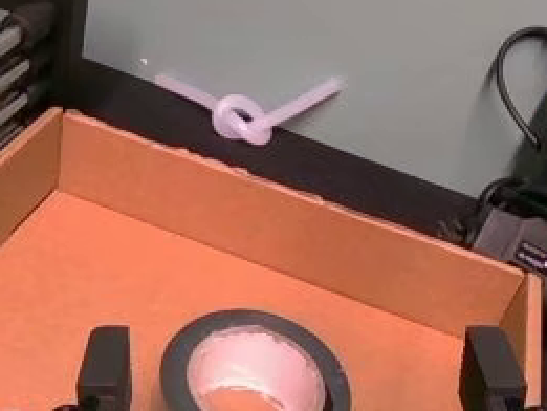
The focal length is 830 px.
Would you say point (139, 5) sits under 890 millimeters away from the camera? Yes
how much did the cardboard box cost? can't tell from a photo
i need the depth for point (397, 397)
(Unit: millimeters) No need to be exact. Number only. 304
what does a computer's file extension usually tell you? it usually tells you what type of file it is, like .txt for plain text.
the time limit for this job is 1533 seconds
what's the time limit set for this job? the time limit is 1533 seconds.
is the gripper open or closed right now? the gripper is open, with its two fingers spread wide apart.
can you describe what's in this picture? a roll of dark tape sits in an open cardboard box between two gripper fingers, with a knotted pale tube or cord behind the box and some black cables off to the right.
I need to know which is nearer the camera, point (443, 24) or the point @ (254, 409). point @ (254, 409)
